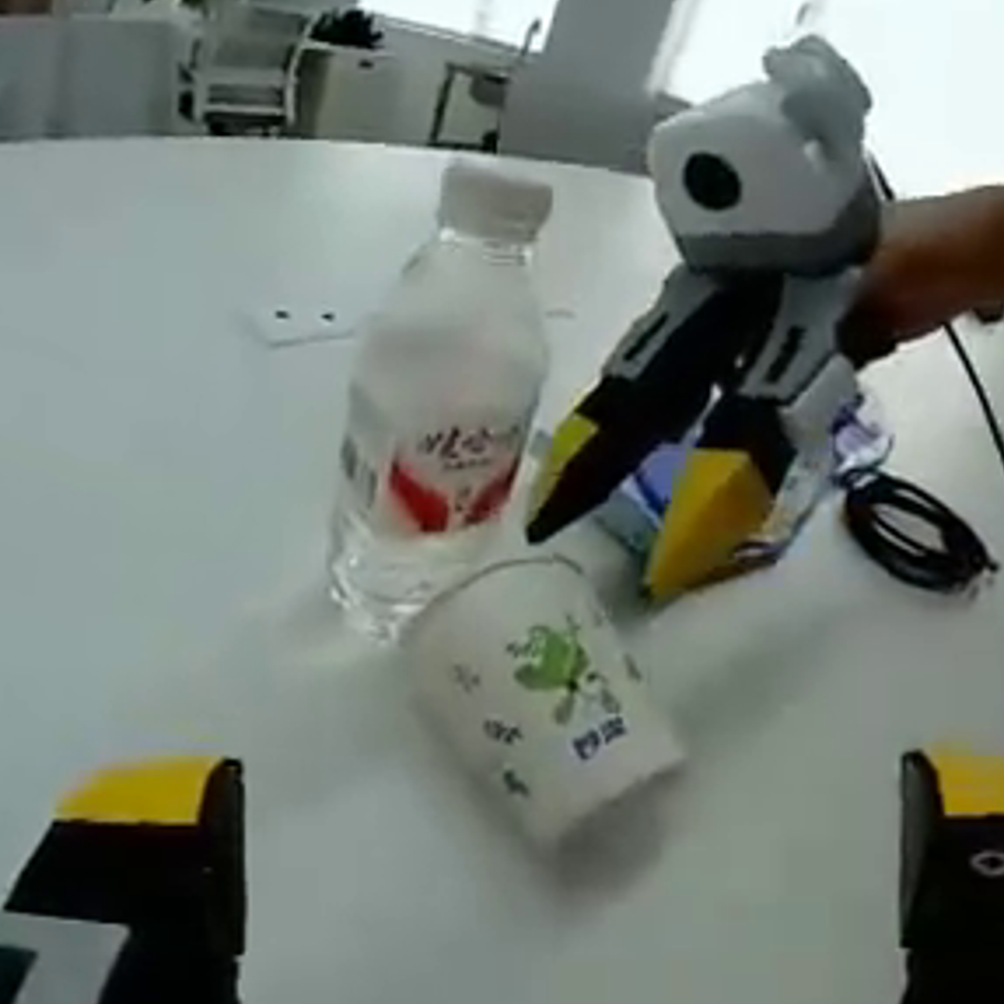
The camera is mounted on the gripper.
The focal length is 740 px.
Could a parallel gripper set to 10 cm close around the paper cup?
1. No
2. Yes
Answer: 2
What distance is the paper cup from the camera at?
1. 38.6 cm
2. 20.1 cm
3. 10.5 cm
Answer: 2
